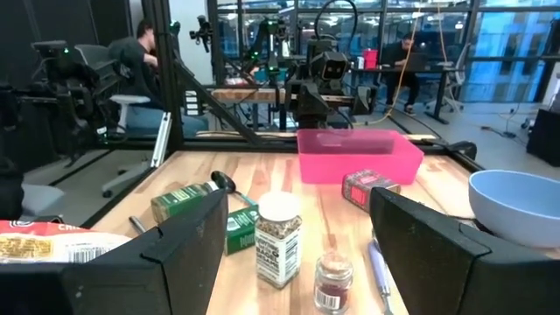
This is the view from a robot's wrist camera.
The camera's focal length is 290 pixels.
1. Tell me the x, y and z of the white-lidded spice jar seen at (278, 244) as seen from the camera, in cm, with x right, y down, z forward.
0.0, 9.7, 31.2
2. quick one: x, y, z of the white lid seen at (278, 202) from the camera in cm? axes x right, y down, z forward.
0.0, 5.2, 32.0
